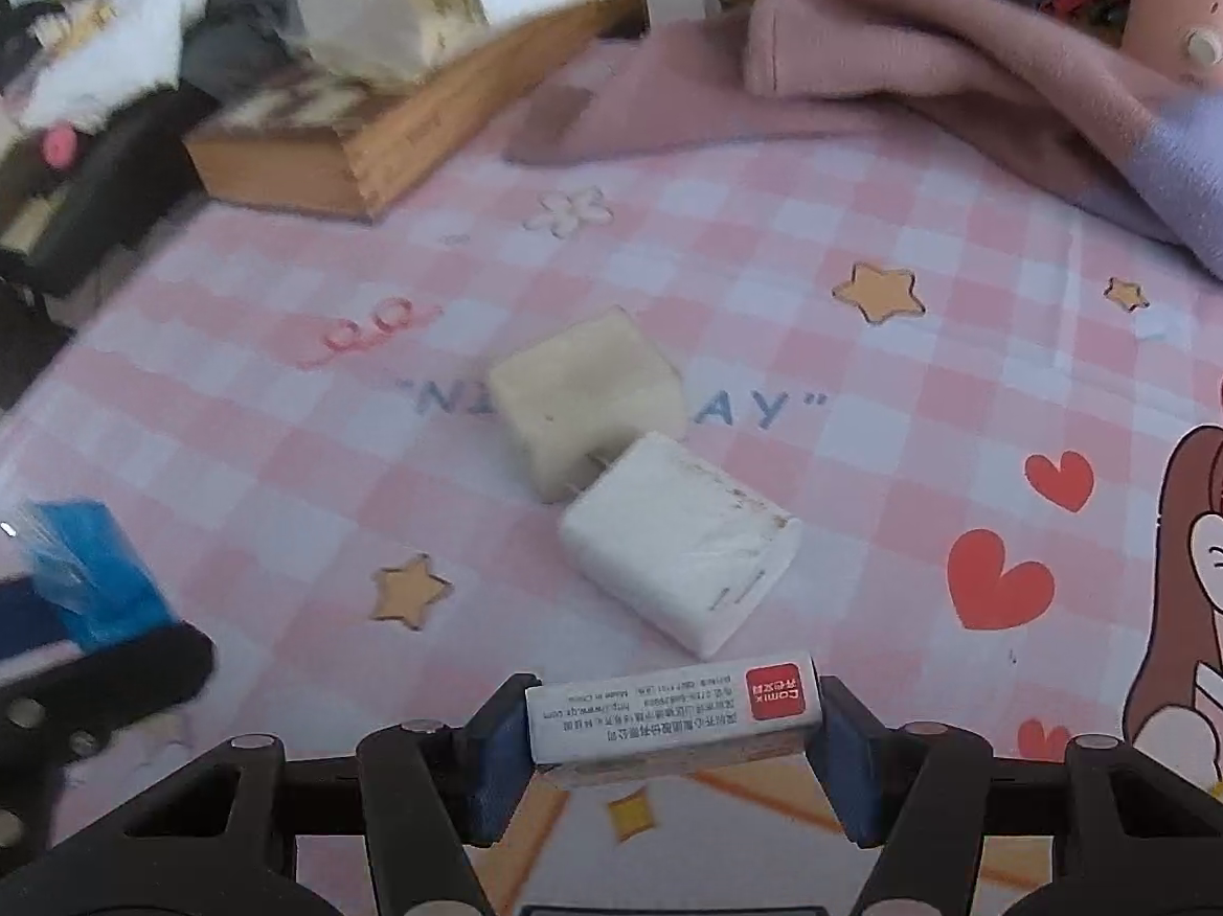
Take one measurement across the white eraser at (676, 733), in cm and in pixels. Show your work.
Physical size ≈ 1.8 cm
Endpoints: (668, 669), (681, 773)
Size in pixels = √((681 − 668)² + (773 − 669)²) = 105 px
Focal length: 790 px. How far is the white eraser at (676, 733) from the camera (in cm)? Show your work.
Distance from the camera = focal length × physical size ÷ size in pixels = 790 × 1.8 ÷ 105 = 13.5 cm
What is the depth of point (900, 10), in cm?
29.6
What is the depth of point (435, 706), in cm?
21.1
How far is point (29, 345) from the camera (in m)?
0.50
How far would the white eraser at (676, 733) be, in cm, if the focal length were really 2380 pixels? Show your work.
Distance from the camera = focal length × physical size ÷ size in pixels = 2380 × 1.8 ÷ 105 = 40.8 cm
